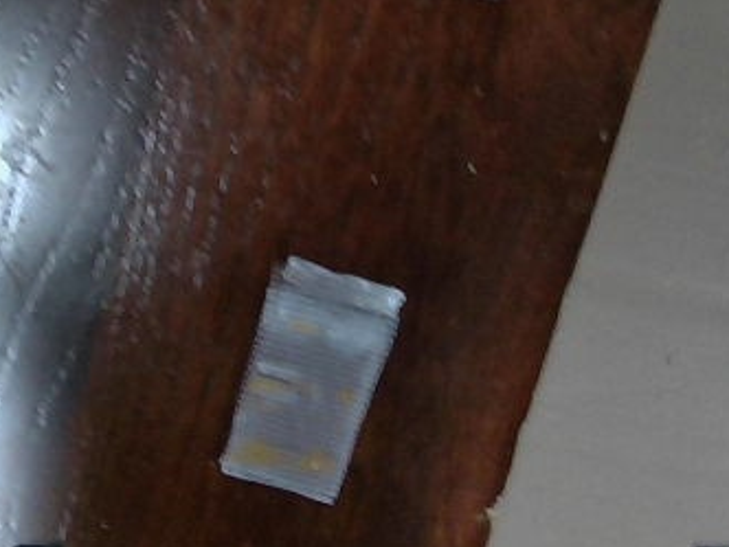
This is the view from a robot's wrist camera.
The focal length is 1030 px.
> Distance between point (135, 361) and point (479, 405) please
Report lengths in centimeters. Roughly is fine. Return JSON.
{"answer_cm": 9}
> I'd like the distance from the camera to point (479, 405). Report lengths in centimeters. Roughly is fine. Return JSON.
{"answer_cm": 27}
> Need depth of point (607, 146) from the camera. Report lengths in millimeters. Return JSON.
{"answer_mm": 258}
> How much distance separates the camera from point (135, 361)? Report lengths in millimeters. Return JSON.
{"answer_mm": 256}
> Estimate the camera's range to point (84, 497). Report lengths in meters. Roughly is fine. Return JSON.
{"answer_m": 0.26}
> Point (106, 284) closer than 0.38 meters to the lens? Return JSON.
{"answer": true}
